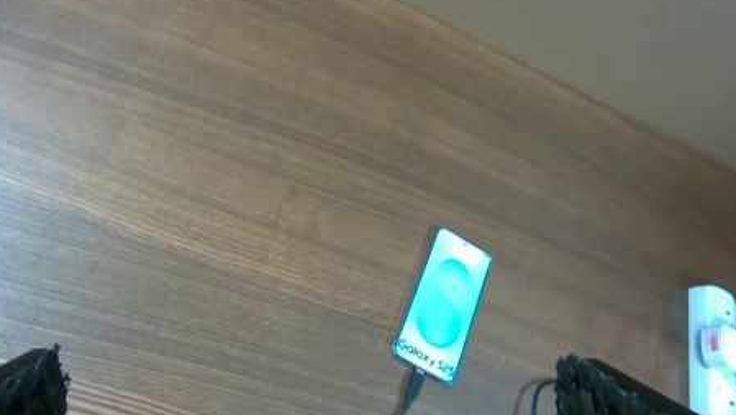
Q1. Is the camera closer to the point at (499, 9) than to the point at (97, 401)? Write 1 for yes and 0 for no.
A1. 0

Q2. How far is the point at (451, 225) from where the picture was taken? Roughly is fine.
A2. 59 centimetres

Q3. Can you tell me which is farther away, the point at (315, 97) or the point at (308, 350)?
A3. the point at (315, 97)

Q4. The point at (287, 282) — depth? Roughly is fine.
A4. 49 centimetres

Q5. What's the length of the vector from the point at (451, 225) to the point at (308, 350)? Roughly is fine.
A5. 21 centimetres

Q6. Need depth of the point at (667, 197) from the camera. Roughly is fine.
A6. 75 centimetres

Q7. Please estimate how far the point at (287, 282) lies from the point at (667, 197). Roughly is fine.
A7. 55 centimetres

